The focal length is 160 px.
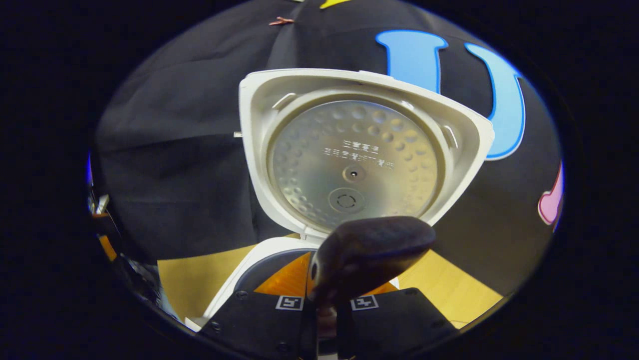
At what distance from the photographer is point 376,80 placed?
83mm

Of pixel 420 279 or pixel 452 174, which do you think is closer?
pixel 452 174

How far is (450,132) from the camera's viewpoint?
0.298 ft

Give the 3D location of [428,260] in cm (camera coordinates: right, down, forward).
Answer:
(33.6, 27.1, 36.5)

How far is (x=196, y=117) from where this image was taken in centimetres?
40.8

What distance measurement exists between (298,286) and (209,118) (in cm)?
62.9

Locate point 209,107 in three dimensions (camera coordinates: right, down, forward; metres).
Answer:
(-0.406, -0.321, 0.418)

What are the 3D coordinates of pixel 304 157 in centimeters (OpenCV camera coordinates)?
(-1.5, -2.9, 15.3)

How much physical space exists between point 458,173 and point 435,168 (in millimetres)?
25

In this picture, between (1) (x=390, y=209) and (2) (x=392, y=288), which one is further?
(1) (x=390, y=209)

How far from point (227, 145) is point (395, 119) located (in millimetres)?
567

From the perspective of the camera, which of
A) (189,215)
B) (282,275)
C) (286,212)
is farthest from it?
(189,215)

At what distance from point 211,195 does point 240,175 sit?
0.490 feet

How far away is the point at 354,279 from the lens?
0.053m

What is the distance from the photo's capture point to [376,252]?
49mm

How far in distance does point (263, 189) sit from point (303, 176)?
0.056m

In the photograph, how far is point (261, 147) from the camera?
0.496 feet

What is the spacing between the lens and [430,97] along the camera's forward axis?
78 mm

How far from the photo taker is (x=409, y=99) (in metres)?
0.091

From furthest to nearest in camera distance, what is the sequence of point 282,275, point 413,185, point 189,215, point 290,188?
1. point 189,215
2. point 290,188
3. point 413,185
4. point 282,275

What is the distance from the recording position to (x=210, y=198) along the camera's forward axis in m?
0.506

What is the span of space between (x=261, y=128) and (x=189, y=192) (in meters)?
0.554

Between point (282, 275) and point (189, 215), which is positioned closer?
point (282, 275)
